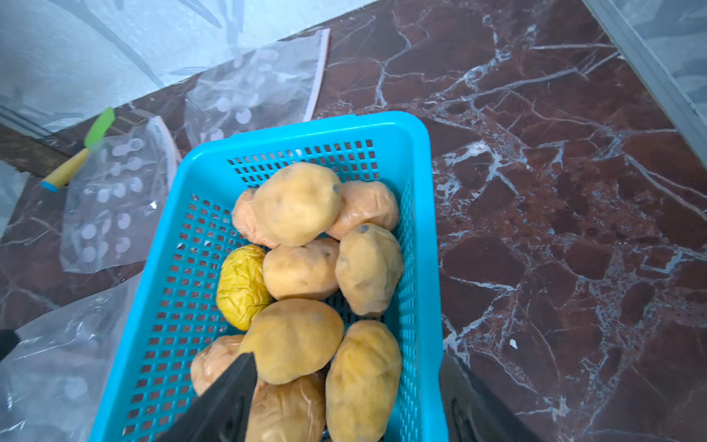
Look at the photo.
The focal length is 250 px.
The teal basket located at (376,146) lies roughly 8 in from the fingertips.
The gap from the gripper tips to the potato located at (366,364) is around 4 in.
